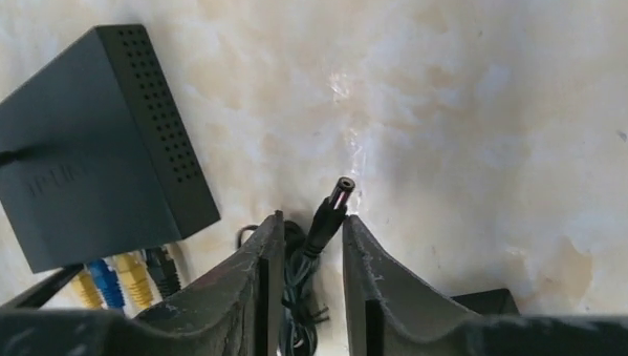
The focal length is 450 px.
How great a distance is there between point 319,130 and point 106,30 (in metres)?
0.10

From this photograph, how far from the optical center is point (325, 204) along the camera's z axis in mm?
178

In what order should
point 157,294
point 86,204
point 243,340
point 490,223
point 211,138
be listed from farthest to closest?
point 157,294, point 86,204, point 211,138, point 490,223, point 243,340

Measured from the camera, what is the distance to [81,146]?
223 millimetres

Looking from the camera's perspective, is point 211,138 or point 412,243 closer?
point 412,243

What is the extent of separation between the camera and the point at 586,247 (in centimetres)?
13.8

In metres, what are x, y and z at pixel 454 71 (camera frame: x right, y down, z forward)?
(0.045, -0.034, 0.143)

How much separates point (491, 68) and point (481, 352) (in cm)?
11.3

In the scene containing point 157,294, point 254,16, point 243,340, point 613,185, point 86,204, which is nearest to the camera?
point 243,340

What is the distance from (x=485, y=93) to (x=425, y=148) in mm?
28

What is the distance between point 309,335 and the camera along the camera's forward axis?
20.0 cm

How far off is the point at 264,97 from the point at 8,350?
0.524ft

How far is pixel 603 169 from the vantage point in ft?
0.42

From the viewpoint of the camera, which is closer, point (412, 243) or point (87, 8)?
point (412, 243)

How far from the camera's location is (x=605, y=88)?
123 mm

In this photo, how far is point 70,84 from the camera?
0.695ft

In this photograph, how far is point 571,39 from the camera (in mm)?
123

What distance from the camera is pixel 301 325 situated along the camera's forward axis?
0.647 feet

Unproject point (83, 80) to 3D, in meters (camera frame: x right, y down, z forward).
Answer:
(-0.105, -0.044, 0.206)

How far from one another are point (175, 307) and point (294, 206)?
0.12 metres

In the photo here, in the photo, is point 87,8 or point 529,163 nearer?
point 529,163

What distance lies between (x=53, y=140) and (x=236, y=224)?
4.19 inches

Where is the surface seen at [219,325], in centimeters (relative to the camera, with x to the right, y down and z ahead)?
(-1.5, 2.3, 7.2)
